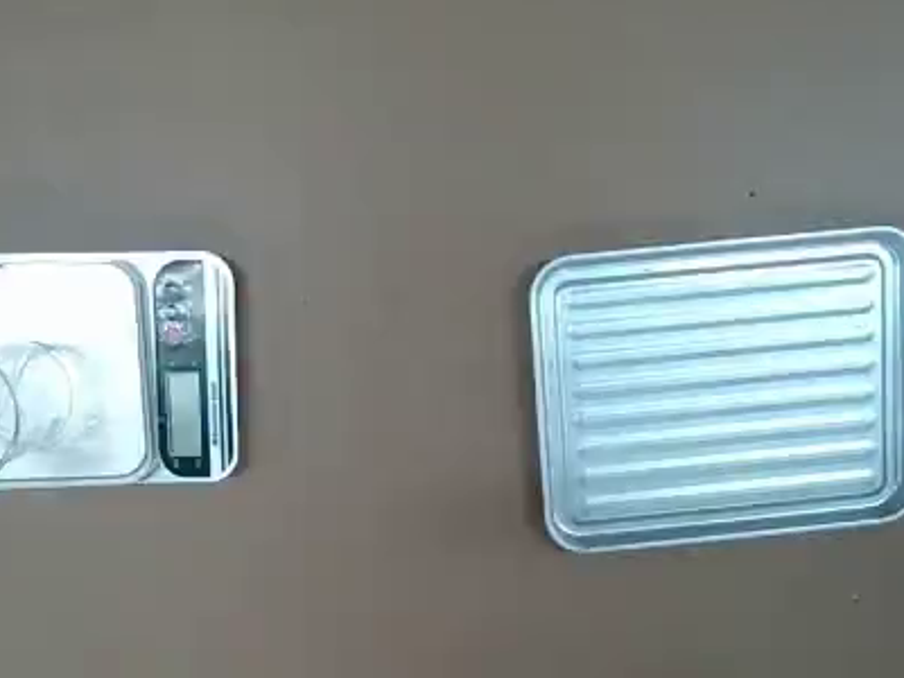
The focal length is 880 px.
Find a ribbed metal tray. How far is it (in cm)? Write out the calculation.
Position in the image: (726, 385)
Endpoints: (720, 243), (745, 536)
Size in the image = √((745 - 720)² + (536 - 243)²) = 294 px
Actual size ≈ 19.7 cm
Distance from the camera = focal length × actual size / size in the image = 880 × 19.7 / 294 = 59.0 cm
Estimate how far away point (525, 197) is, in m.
0.568
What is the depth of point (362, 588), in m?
0.606
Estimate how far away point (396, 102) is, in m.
0.559
